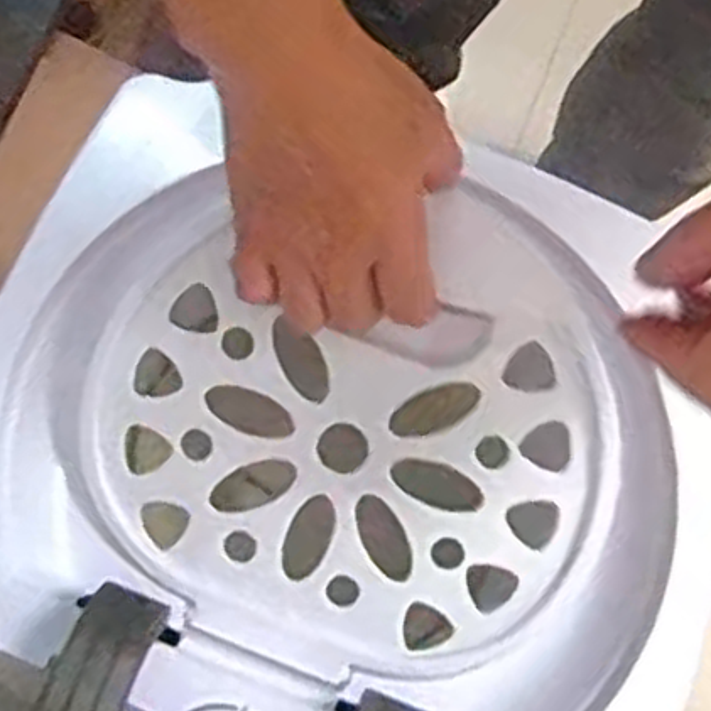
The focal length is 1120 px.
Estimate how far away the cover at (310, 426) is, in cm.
51.1
